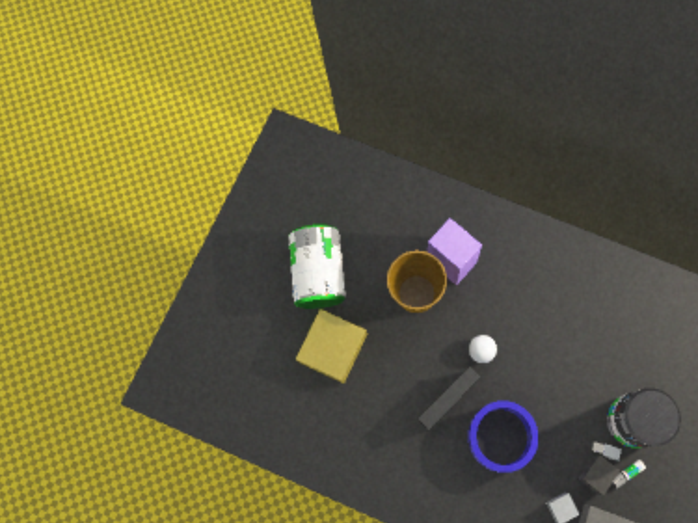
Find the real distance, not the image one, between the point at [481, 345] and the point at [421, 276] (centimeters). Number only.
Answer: 14
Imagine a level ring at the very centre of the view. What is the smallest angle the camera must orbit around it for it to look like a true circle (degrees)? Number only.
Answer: 14
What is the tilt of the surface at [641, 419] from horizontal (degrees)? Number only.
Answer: 1
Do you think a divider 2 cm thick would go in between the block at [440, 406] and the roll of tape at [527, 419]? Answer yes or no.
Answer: yes
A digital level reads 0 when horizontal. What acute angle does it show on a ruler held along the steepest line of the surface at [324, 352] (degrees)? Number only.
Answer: 0
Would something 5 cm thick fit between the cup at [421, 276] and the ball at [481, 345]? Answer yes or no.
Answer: yes
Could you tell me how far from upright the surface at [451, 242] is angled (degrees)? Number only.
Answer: 89
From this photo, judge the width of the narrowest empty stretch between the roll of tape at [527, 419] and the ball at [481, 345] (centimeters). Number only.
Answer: 6
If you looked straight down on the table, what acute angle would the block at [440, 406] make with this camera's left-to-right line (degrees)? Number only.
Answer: 43
